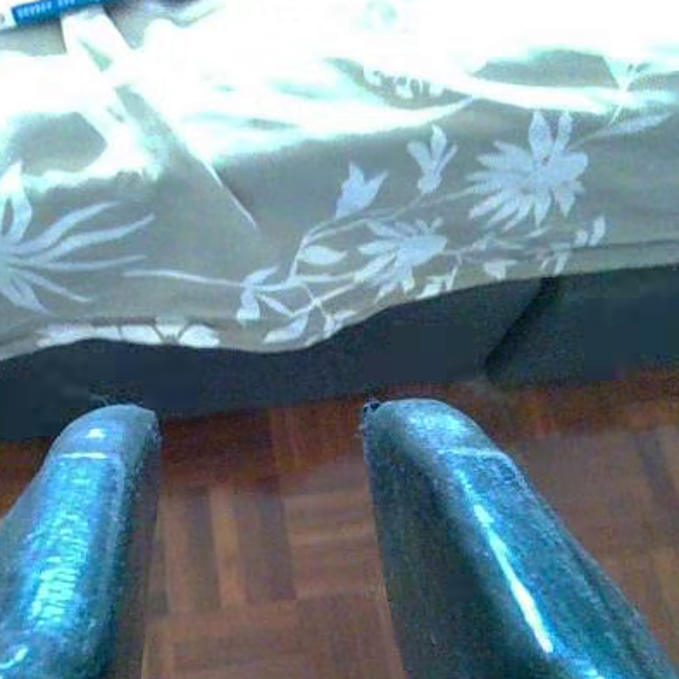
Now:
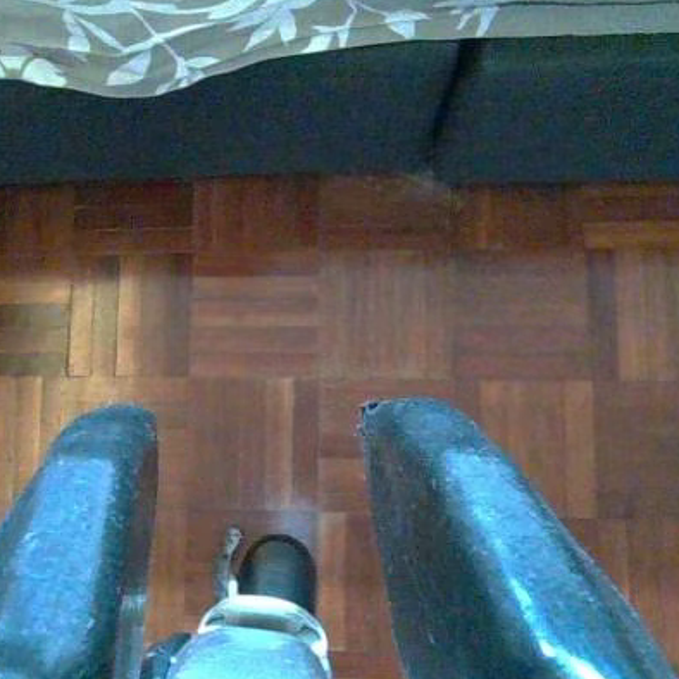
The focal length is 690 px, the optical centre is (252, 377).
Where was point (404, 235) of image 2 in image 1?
hidden
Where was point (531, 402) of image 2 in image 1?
[624, 576]
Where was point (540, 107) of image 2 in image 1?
[603, 320]
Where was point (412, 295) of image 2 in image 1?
hidden
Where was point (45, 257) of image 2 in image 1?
hidden
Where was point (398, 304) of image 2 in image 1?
hidden
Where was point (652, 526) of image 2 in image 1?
out of view
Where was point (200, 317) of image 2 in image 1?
[296, 538]
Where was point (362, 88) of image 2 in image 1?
[455, 319]
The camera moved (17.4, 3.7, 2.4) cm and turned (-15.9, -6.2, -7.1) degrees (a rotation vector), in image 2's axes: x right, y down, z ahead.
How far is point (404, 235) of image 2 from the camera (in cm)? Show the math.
Same point in image 1: hidden, so can't triangulate
Depth ~ 71.4 cm
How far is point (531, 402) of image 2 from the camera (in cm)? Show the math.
Same point in image 1: (624, 576)
Lens distortion: small
Corrected for the turn = (624, 576) rotated by (15.9, 6.2, 7.1) degrees = (688, 435)
Parallax in x = 688 - 531 = 157 px
Pixels from centre = 688 - 252 = 436 px
Depth = (focal length * move right - pixels from centre * move ahead) / parallax = (690 * 17.4 - 436 * 2.4) / 157 = (12006 - 1046.4) / 157 = 10959.6 / 157 = 69.8 cm
